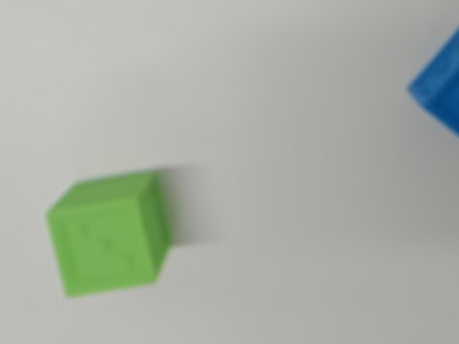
the green cube at pixel (109, 228) width estimate (inches) = 2.9
